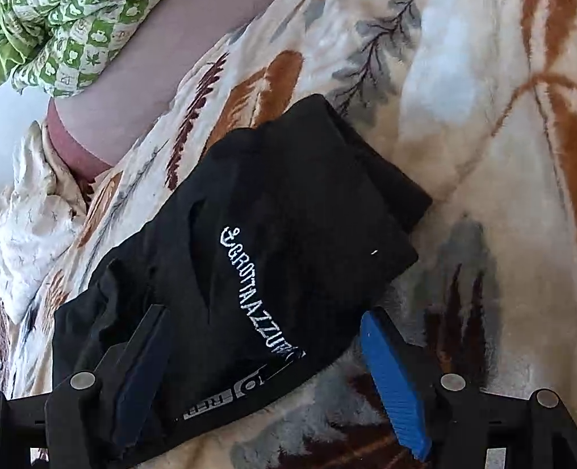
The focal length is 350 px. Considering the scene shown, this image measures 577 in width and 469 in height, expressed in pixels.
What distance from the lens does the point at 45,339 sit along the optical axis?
0.453 meters

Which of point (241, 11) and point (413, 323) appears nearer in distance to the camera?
point (413, 323)

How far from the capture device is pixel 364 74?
0.670ft

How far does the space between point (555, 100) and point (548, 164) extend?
0.073 ft

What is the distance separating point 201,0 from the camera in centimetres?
42.3

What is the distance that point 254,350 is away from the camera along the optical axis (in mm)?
128

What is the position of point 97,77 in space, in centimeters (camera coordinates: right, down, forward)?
(-31.6, -26.2, 47.9)

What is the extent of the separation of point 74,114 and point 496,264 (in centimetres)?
65.9

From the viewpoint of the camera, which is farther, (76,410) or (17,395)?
(17,395)

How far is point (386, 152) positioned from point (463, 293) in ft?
0.276

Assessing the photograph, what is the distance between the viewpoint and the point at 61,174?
0.586 m

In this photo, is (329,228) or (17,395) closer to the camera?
(329,228)

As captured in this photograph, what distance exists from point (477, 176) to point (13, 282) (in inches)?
32.74

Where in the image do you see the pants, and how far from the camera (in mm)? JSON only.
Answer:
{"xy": [271, 237], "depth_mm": 133}

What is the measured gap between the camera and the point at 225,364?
0.136 metres

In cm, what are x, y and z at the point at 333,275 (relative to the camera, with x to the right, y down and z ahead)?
(1.6, 1.5, 12.4)

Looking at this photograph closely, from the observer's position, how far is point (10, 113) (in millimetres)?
718

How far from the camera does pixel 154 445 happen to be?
162mm
